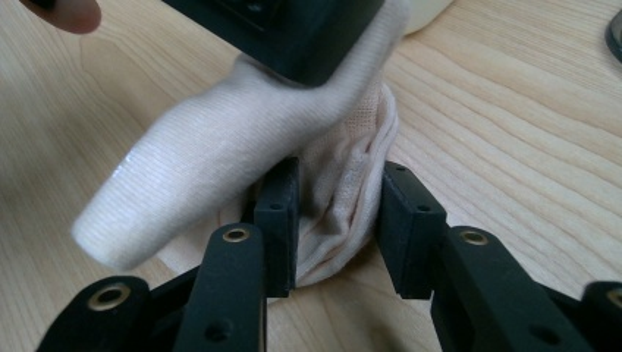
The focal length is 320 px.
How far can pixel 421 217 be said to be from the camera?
67 mm

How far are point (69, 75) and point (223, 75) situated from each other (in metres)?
0.090

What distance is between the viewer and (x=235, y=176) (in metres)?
0.067

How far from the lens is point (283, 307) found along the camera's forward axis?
3.94 inches

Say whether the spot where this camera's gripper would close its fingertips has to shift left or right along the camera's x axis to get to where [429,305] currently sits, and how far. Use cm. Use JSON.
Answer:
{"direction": "right", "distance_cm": 2.7}

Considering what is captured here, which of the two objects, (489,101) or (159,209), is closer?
(159,209)

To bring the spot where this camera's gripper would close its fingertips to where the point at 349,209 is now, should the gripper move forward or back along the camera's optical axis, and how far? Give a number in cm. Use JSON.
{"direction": "back", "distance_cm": 2.3}

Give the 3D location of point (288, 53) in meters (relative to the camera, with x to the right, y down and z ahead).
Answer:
(-0.004, -0.024, 0.064)

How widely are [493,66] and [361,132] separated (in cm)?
8.6

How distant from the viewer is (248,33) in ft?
0.203

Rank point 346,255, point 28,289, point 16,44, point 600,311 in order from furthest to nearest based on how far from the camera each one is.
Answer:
point 16,44 > point 28,289 > point 346,255 > point 600,311

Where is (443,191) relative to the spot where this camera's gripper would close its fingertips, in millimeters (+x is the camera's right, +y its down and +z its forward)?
(39, -1, 1)

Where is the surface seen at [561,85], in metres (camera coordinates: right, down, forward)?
(0.104, -0.037, 0.131)

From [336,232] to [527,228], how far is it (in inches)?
2.58

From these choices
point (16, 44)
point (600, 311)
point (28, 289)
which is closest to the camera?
point (600, 311)

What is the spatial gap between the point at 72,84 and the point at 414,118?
0.176 metres

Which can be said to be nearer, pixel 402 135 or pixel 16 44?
pixel 402 135

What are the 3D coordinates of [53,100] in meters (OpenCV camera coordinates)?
(-0.133, -0.039, 0.164)

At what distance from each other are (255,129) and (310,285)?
57 mm

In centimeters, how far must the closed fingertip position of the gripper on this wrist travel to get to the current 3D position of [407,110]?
5.1

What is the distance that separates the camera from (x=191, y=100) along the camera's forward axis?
69 mm

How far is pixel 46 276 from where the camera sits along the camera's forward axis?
0.377 ft

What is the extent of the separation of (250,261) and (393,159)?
0.081 metres

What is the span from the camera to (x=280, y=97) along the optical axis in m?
0.070

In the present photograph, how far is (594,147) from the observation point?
0.115 metres

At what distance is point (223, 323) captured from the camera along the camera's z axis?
45mm

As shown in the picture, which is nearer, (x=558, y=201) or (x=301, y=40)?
(x=301, y=40)
